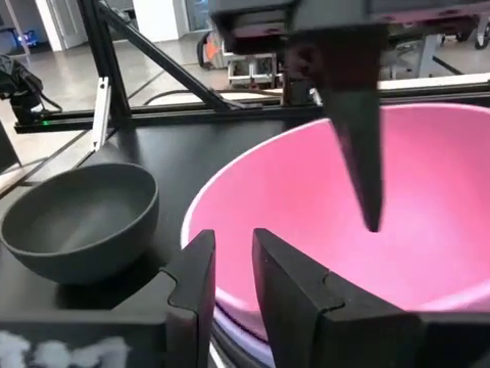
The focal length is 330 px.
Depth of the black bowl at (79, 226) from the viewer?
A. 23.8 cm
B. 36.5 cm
B.
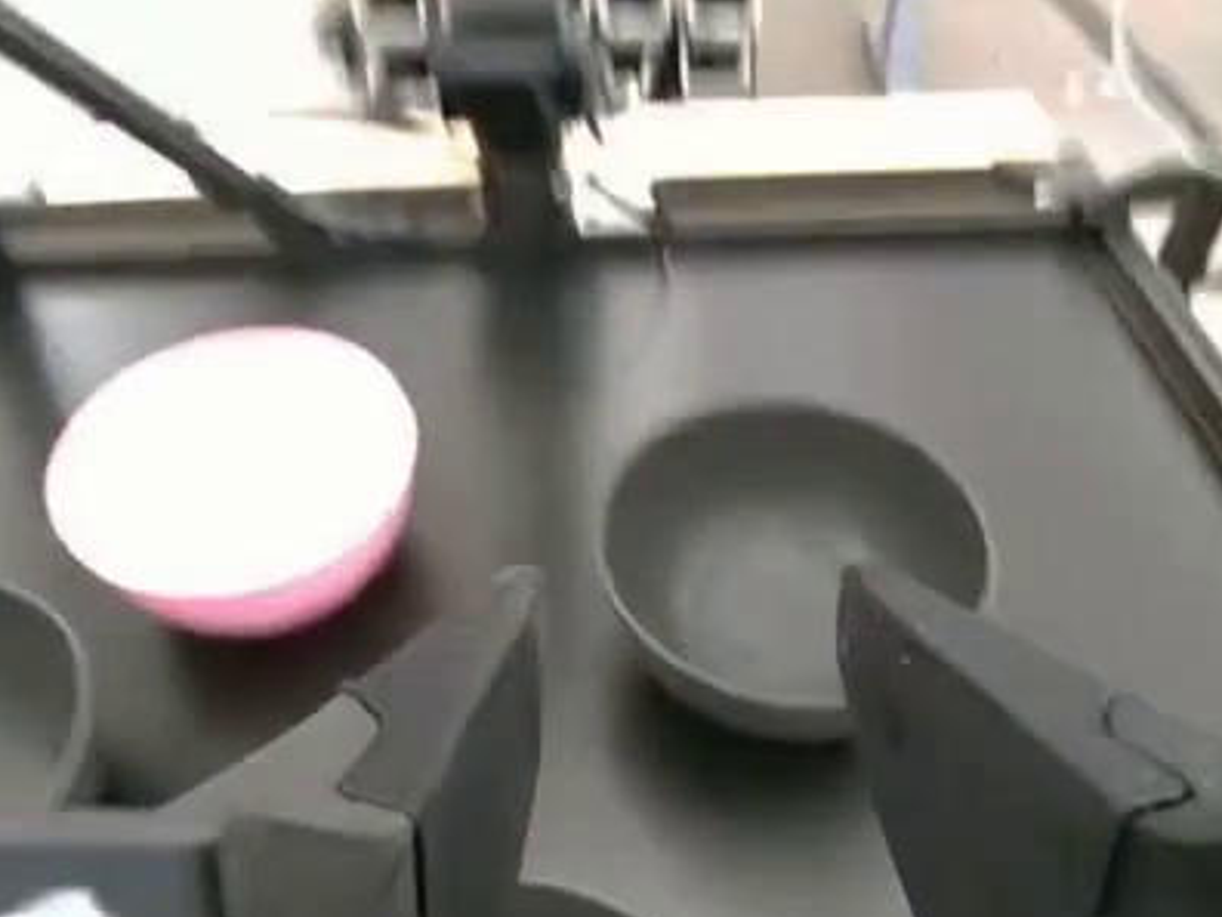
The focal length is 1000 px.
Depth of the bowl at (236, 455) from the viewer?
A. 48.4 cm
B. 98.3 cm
A.
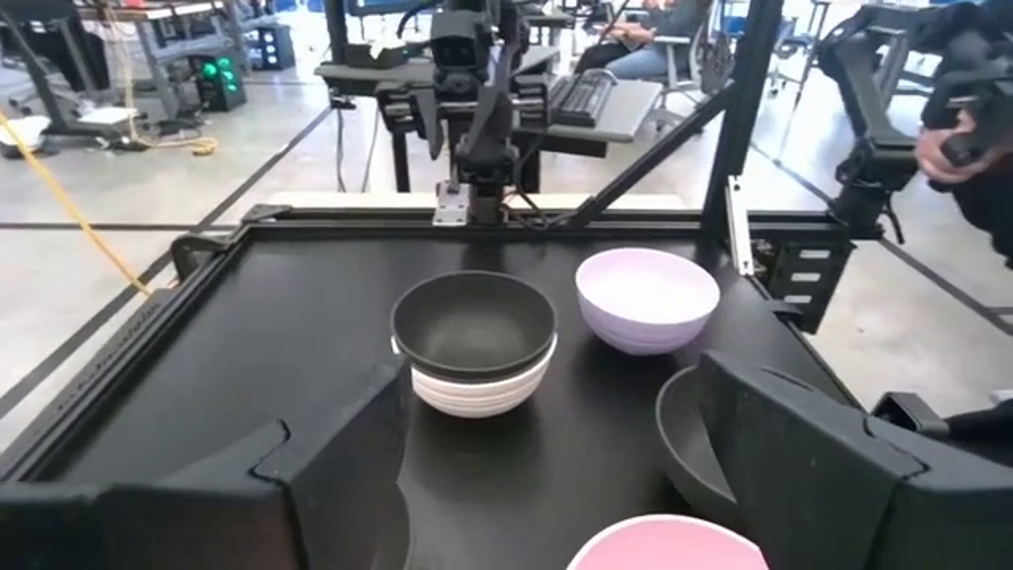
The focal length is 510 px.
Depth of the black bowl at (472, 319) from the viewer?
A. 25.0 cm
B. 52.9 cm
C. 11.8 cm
B.
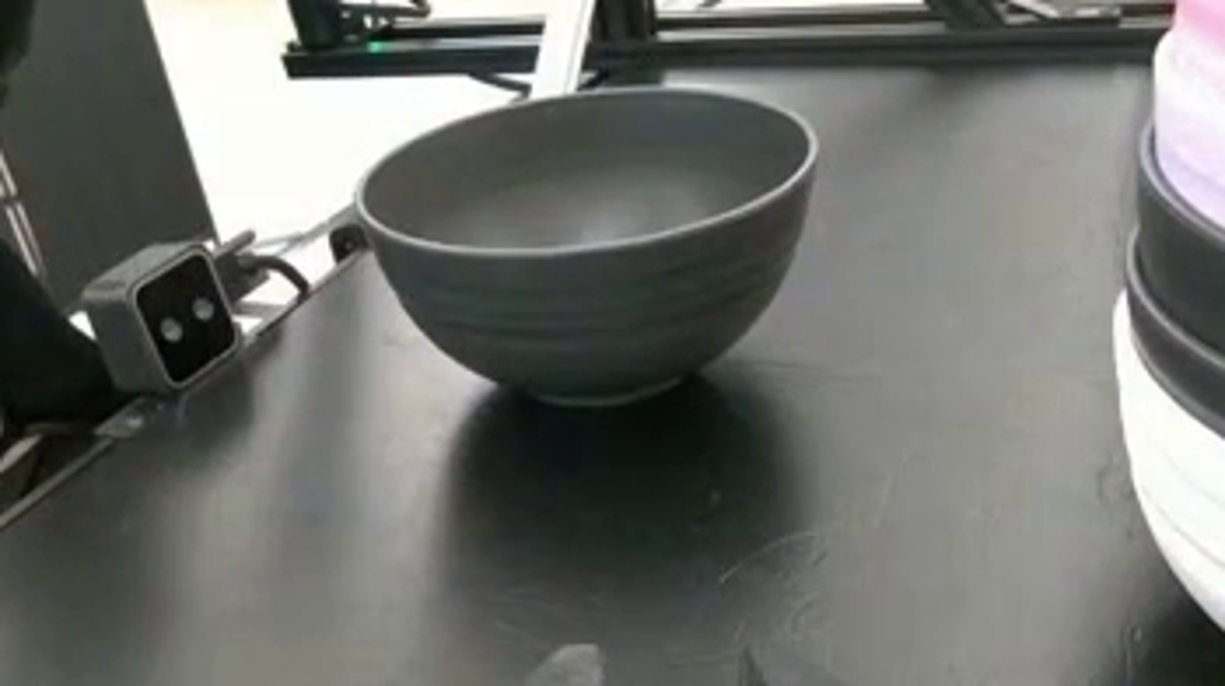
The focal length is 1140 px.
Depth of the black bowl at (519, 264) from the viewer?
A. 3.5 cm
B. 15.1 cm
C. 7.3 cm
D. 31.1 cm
D.
